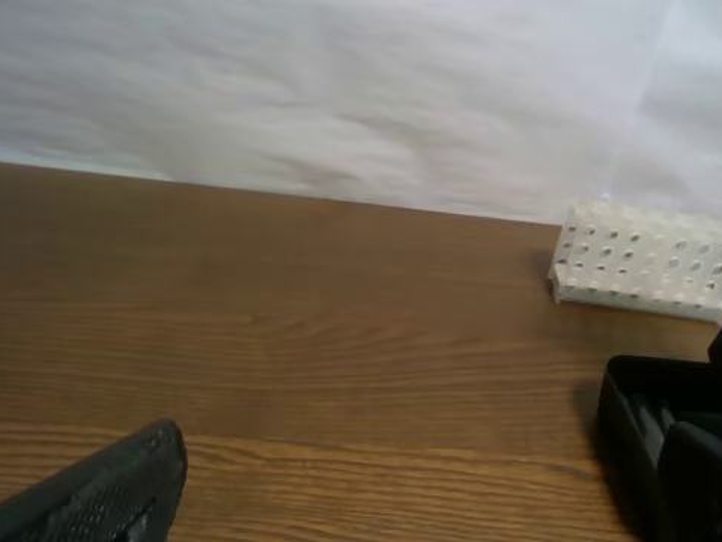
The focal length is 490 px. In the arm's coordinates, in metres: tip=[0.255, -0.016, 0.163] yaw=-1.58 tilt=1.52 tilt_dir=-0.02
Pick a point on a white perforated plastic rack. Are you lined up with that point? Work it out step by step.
White perforated plastic rack: at (644, 261)
Spot straight below the gripper: below the image
Offset right in the image ≈ 0.224 m
Offset up in the image ≈ 0.350 m
Image right, in the arm's axes = (cos(yaw), sin(yaw)) = (cos(-1.58), sin(-1.58)) = (-0.009, -1.000)
Image up, in the arm's axes = (-sin(yaw), cos(yaw)) = (1.000, -0.009)
Move = offset right × image right + offset up × image up = 0.224 × (-0.009, -1.000) + 0.350 × (1.000, -0.009) = (0.348, -0.227) m
Target = tip + move = (0.255, -0.016) + (0.348, -0.227) = (0.603, -0.243) m
Length of the move = √(0.348² + (-0.227)²) = 0.415 m
Lined up (within 0.02 m)? 0.415 ≥ 0.02, so no
